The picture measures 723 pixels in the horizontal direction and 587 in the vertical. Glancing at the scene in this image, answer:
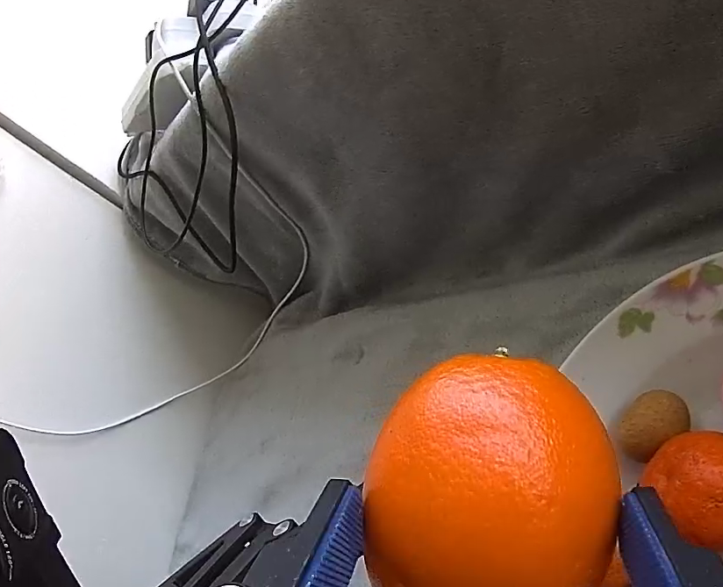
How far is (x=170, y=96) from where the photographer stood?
1.235 feet

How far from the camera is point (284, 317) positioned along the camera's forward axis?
51.7cm

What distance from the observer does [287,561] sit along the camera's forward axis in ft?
0.29

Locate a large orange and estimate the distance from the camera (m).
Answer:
(491, 487), 0.097 m

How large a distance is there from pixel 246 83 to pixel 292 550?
25.5 cm

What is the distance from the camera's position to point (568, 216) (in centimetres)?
27.0

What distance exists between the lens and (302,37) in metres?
0.24

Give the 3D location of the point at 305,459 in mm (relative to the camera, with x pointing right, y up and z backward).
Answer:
(-42, -113, -365)

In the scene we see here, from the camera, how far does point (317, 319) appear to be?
482 mm

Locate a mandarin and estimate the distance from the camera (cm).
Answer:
(702, 487), 12.3 cm

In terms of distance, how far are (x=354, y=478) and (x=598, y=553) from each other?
0.758ft

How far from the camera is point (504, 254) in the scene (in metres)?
0.32

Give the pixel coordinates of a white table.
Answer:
(0,328)

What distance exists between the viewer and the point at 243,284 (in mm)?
546

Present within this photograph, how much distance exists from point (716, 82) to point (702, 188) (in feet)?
0.20

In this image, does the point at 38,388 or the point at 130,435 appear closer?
the point at 38,388

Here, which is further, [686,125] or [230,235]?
[230,235]

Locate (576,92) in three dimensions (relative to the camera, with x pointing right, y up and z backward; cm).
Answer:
(8.4, 8.6, -20.1)

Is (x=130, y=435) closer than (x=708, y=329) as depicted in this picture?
No

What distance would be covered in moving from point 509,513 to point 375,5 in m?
0.20
